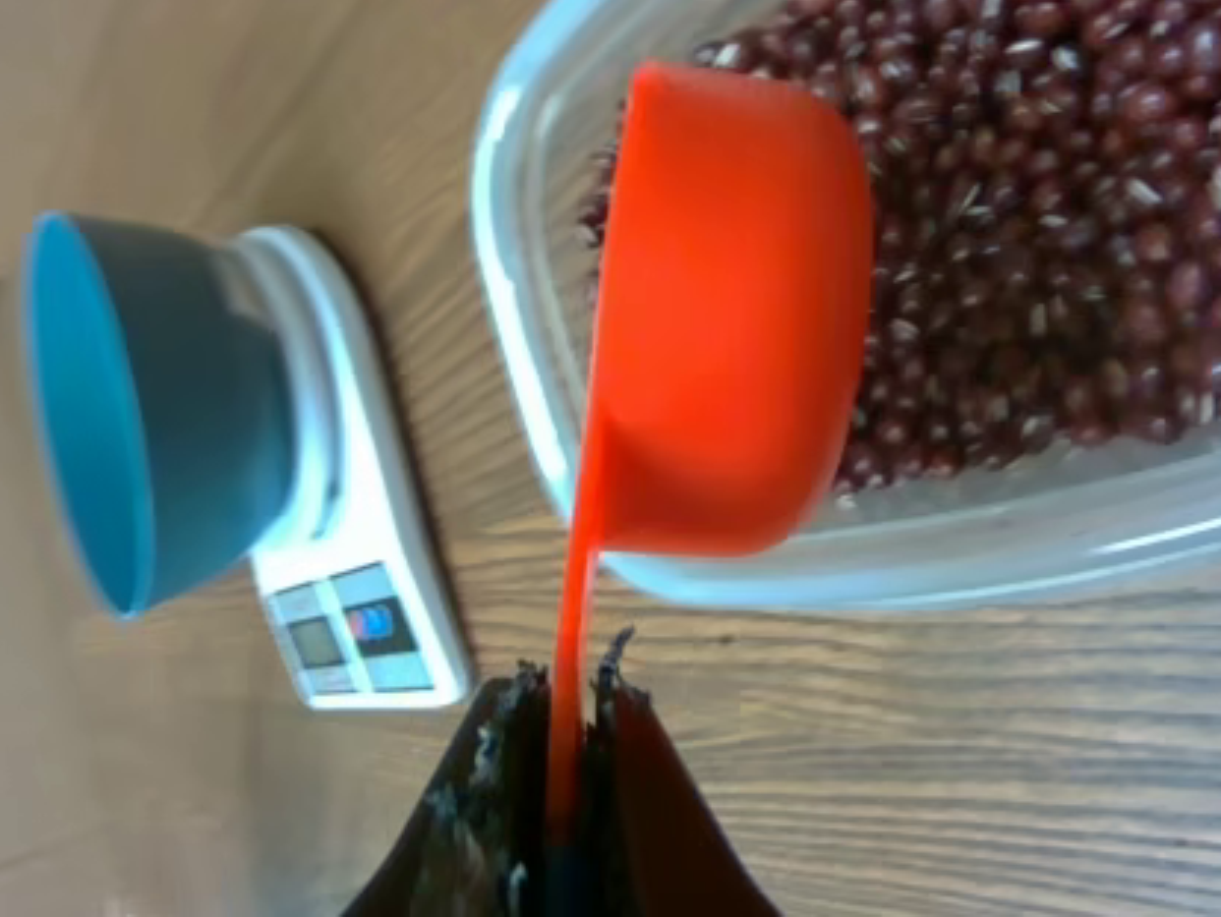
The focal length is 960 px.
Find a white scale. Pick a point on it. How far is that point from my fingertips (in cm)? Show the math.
Where the fingertips would meet: at (588, 733), depth ≈ 9.5 cm
White scale: at (352, 591), depth ≈ 40.7 cm
Ahead = object depth - fingertip depth = 40.7 - 9.5 = 31.2 cm
Right of the fingertips ≈ -10.1 cm
Down from the fingertips ≈ 5.4 cm
Straight-line distance = √(ahead² + right² + down²) = √(31.2² + (-10.1)² + 5.4²) = 33.2 cm
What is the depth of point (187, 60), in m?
0.530
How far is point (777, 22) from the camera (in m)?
0.177
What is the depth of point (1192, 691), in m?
0.178
